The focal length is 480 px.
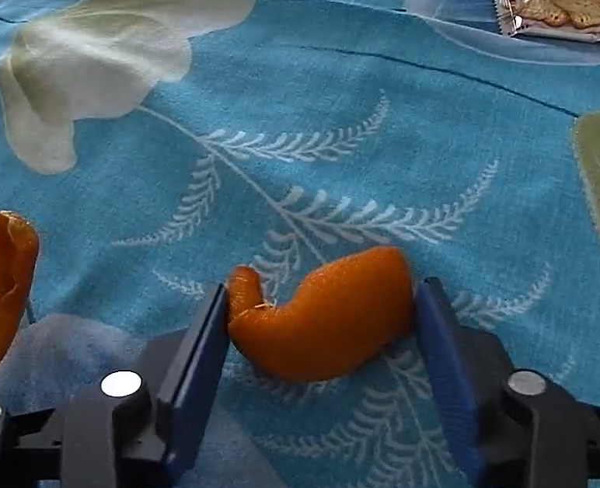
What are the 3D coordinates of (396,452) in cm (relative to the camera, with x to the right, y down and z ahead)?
(2.3, 5.2, 10.8)

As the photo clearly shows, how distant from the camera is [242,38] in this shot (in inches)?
7.96

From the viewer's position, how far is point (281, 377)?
4.53 inches

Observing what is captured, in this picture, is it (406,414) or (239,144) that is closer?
(406,414)

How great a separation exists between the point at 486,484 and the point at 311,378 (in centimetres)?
5.6

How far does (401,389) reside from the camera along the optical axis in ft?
0.380

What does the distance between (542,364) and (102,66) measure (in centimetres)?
21.7

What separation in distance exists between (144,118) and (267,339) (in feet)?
0.382

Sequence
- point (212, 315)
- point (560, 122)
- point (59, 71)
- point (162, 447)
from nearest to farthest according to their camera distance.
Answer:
point (162, 447) → point (212, 315) → point (560, 122) → point (59, 71)

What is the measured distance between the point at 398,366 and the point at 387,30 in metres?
0.143

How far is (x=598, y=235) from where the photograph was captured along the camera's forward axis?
126mm

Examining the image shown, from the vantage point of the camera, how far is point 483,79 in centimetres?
16.6

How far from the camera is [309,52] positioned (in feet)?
0.620

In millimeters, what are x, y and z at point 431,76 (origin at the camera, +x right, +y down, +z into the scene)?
(51, -64, 171)

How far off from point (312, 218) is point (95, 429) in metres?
0.094

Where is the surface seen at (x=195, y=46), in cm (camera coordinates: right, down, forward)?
(-4.9, -9.0, 20.4)

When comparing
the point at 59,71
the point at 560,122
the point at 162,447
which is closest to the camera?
the point at 162,447

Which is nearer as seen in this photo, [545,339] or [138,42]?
[545,339]

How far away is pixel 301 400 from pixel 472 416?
5.5 centimetres

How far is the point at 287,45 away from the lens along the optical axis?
19.4 cm

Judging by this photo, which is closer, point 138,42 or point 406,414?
point 406,414

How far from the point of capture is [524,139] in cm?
14.9

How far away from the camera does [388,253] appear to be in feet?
0.395
